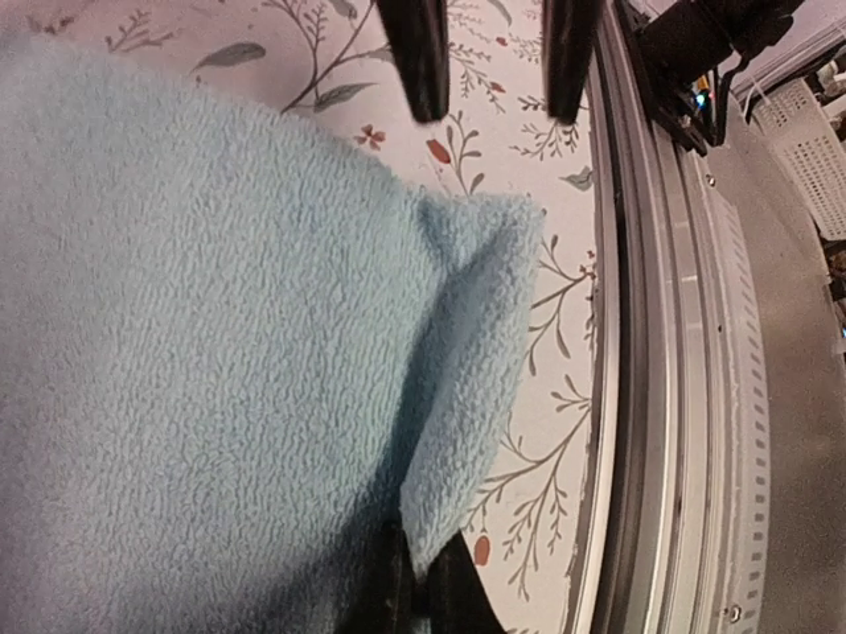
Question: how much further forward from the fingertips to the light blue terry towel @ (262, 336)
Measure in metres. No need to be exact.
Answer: 0.02 m

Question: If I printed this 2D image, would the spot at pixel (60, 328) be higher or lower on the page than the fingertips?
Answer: Higher

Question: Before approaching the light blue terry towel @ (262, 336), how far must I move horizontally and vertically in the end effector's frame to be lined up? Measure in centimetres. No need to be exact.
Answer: Left 3 cm and up 4 cm

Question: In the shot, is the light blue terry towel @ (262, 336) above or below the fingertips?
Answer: Above

